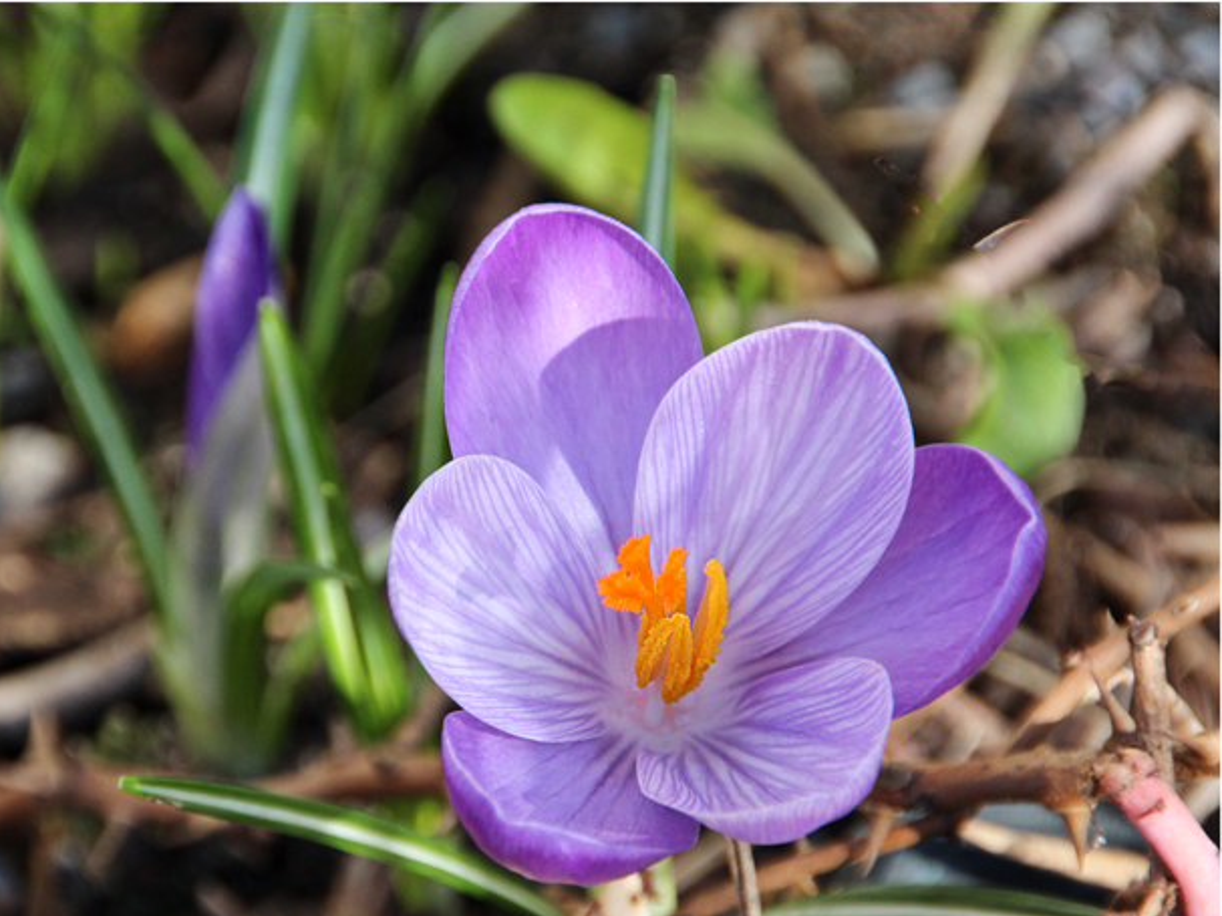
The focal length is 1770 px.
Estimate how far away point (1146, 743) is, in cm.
15.0
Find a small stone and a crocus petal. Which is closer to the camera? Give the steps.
Small stone: pixel (27, 472), depth ≈ 26.3 cm
Crocus petal: pixel (566, 359), depth ≈ 16.3 cm
Compare the depths: 16.3 < 26.3
Closer: crocus petal
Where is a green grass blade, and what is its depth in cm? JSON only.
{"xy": [63, 339], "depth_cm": 20.1}
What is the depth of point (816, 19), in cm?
28.8
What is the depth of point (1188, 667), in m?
0.203
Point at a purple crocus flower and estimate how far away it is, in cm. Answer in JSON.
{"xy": [679, 562], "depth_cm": 15.8}
